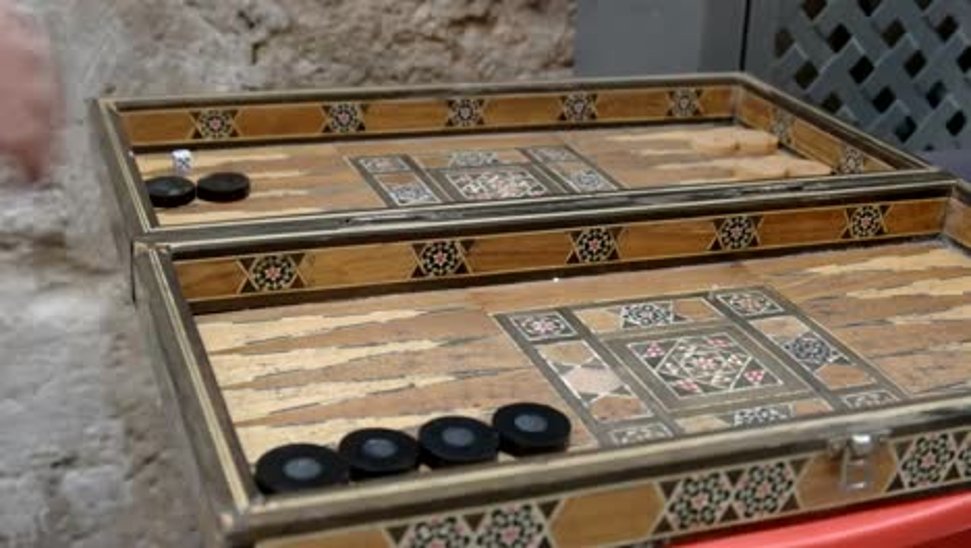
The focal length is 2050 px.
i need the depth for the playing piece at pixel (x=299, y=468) 68.7 centimetres
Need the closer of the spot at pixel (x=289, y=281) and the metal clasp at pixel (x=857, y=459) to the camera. the metal clasp at pixel (x=857, y=459)
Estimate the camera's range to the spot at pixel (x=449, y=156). 97.6 centimetres
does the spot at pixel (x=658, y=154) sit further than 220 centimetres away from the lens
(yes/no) no
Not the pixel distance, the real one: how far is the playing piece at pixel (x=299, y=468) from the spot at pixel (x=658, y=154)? 36.6 centimetres
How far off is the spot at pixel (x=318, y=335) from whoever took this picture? 80.1 centimetres
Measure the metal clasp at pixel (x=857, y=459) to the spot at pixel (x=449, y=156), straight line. 32.9 centimetres
